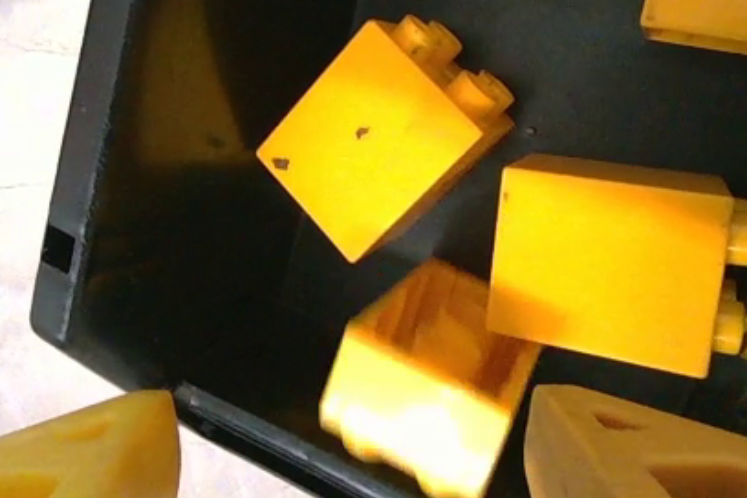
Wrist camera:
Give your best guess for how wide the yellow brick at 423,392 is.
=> 3.2 centimeters
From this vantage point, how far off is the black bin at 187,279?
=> 14.8 centimeters
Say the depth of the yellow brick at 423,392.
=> 12.6 centimeters
